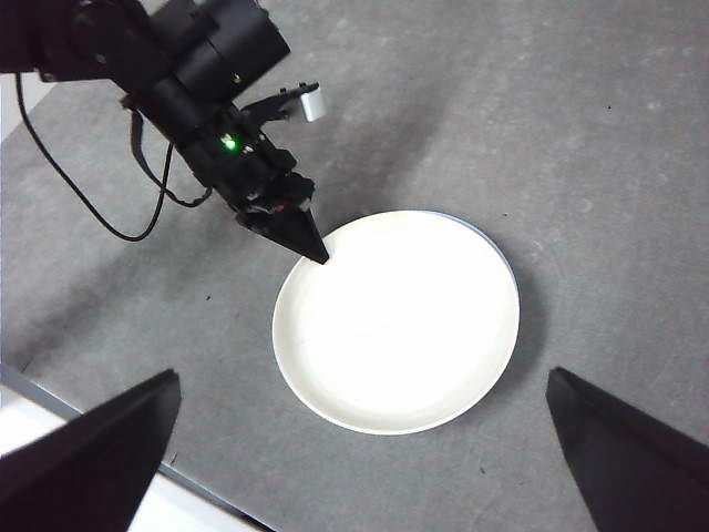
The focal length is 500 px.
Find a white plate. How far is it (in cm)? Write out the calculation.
Location: (394, 335)
Endpoints: (273, 322), (517, 322)
Size in pixels = 517 − 273 = 244 px
True size ≈ 21.5 cm
Distance = focal length × true size ÷ size in pixels = 500 × 21.5 ÷ 244 = 44.1 cm
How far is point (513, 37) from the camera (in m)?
0.598
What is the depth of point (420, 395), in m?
0.417
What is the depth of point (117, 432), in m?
0.096
